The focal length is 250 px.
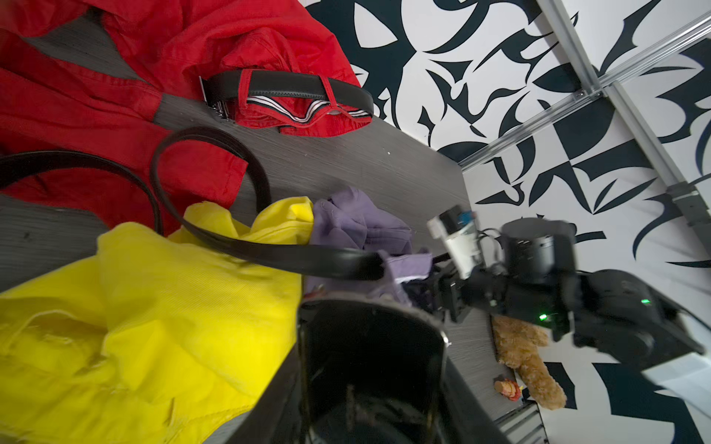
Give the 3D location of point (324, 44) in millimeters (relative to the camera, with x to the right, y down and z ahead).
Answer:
(-68, -283, 445)

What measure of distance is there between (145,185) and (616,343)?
51.4cm

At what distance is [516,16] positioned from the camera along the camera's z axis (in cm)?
53.2

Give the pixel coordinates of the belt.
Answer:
[287, 252]

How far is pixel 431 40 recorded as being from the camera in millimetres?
565

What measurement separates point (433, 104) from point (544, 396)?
746mm

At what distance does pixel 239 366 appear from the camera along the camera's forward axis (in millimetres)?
197

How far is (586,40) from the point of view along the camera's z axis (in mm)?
585

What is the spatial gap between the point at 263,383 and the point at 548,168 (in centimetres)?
91.0

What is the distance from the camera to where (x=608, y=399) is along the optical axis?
58.6 cm

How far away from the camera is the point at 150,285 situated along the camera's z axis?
171mm

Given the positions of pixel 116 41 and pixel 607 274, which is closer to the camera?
pixel 607 274

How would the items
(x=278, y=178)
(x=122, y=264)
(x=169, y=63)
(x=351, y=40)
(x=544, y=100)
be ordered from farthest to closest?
(x=544, y=100) > (x=351, y=40) > (x=278, y=178) > (x=169, y=63) > (x=122, y=264)

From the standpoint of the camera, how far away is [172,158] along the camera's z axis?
30.6 centimetres

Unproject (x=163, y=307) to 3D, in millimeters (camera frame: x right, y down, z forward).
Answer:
(-136, 60, 169)

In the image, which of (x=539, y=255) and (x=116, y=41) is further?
(x=116, y=41)

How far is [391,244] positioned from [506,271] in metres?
0.18

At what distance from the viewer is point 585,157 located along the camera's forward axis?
0.70 metres
